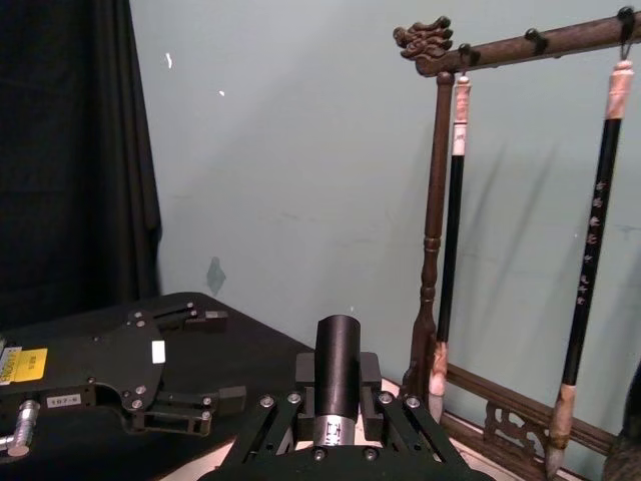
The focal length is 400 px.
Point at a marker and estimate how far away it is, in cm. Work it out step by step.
Pixel: (338, 372)
Edge pixels: (314, 380), (358, 381)
Apparent size = √((358 - 314)² + (381 - 380)²) = 44 px
Physical size ≈ 1.7 cm
Distance from the camera = focal length × physical size / apparent size = 400 × 1.7 / 44 = 15.5 cm
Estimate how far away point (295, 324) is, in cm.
58.8
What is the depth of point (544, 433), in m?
0.254
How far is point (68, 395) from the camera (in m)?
0.236
